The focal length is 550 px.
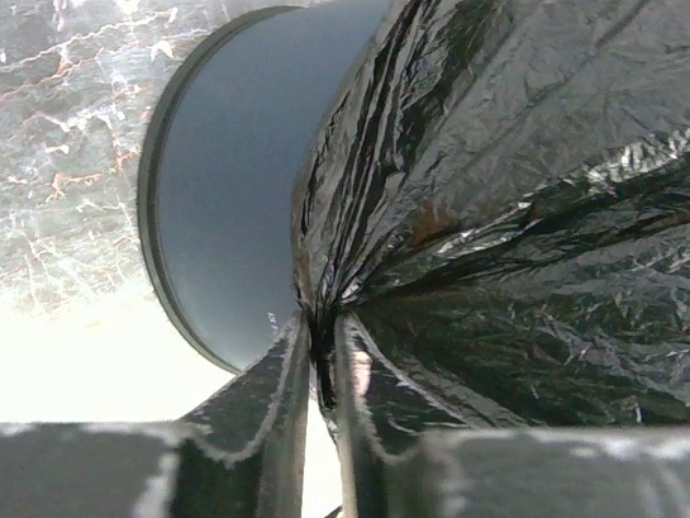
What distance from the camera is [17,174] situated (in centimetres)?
22.9

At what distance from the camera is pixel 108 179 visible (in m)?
0.26

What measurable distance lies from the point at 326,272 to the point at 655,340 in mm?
69

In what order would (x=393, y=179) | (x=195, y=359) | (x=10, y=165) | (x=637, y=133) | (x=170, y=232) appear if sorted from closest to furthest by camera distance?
(x=637, y=133)
(x=393, y=179)
(x=10, y=165)
(x=170, y=232)
(x=195, y=359)

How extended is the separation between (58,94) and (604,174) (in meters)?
0.23

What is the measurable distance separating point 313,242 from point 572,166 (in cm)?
6.3

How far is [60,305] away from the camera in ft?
0.82

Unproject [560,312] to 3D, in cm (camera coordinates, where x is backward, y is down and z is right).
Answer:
(-10.9, 1.1, 4.2)

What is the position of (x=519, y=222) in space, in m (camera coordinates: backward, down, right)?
(-0.110, -0.007, 0.035)

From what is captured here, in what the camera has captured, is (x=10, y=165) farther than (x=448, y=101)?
Yes

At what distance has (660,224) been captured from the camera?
0.10m

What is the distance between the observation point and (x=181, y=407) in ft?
0.28

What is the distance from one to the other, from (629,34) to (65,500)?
0.12m

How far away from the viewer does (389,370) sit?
10.2 cm

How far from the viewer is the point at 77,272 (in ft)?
0.83

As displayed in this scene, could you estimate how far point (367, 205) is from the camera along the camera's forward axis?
4.96 inches

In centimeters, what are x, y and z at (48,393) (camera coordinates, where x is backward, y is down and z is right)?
(-25.2, 6.3, -14.0)

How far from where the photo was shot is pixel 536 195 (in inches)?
4.23

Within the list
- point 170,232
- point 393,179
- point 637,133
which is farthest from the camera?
point 170,232

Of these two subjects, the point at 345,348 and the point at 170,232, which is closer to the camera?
the point at 345,348

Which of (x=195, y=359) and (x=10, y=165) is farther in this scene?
(x=195, y=359)

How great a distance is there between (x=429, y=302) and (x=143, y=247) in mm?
197

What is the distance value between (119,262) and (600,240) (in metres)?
0.23
